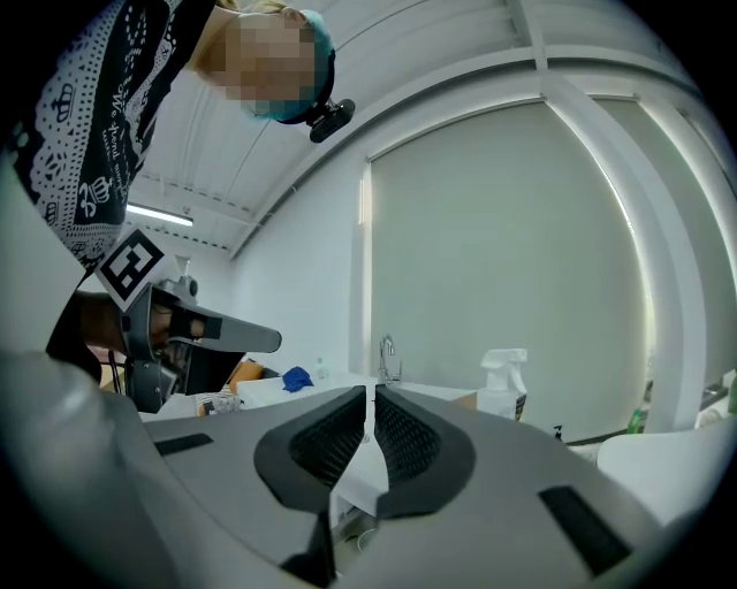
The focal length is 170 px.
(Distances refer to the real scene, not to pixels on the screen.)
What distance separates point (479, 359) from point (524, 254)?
1.761 feet

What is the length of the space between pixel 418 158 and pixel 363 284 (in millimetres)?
1055

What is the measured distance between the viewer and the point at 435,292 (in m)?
0.869

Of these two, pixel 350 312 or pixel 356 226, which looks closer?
pixel 350 312

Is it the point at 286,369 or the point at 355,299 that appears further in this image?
the point at 286,369

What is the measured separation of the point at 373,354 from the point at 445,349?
431 mm

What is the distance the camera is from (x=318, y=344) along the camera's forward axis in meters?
1.095

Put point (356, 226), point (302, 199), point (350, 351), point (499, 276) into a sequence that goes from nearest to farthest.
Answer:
point (499, 276) → point (350, 351) → point (356, 226) → point (302, 199)

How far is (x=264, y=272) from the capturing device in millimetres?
1944

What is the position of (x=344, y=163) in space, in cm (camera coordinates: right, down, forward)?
(-21.1, -126.0, 132.4)

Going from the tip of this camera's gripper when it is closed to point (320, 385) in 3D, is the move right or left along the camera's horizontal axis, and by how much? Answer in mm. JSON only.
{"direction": "left", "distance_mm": 232}

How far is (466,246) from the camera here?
2.615 ft

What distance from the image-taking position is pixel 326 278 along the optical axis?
45.34 inches

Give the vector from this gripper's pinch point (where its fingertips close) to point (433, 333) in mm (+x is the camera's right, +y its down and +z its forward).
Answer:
(345, 112, 739)

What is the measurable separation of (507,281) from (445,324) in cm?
36.5

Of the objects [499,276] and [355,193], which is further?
[355,193]

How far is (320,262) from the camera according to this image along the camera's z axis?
1.229 m

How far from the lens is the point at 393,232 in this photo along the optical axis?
3.569 ft

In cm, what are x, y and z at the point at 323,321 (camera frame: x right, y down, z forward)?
(-29.4, 13.4, 110.0)

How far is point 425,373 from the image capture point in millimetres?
831

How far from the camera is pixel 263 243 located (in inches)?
87.23

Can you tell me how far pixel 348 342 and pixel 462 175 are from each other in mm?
1221

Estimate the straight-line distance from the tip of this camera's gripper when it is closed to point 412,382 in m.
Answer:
0.883

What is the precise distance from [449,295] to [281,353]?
4.554 ft

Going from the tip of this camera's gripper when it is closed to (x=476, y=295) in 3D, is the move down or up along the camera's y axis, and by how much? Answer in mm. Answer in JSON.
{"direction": "up", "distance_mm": 82}

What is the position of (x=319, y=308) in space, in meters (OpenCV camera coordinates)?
(-0.329, 0.053, 1.145)

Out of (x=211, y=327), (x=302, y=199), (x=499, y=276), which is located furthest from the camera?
(x=302, y=199)
